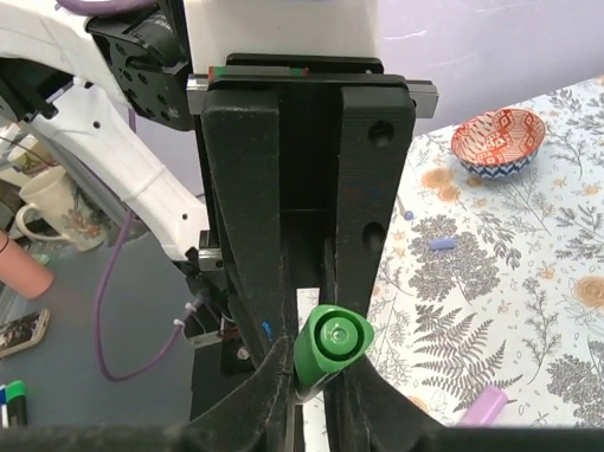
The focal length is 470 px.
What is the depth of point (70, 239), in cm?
86.0
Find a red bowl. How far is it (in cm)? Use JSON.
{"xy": [500, 137], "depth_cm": 65.1}
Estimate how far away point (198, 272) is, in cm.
53.1
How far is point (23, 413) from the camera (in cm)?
65.6
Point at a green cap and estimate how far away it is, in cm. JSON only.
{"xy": [334, 341], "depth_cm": 9.4}
